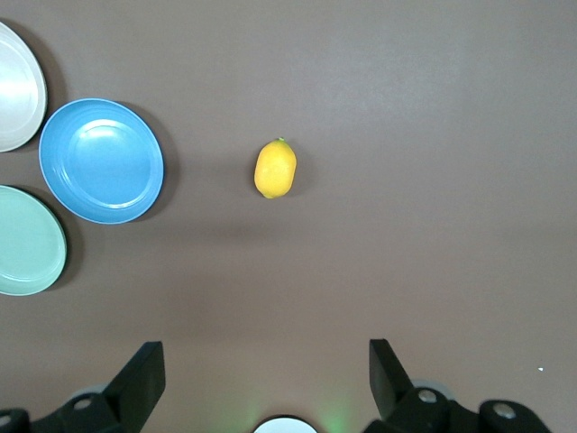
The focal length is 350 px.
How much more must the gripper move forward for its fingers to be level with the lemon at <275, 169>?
35.7cm
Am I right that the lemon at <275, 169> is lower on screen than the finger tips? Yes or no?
No
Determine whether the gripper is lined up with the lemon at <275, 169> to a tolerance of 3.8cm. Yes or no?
No
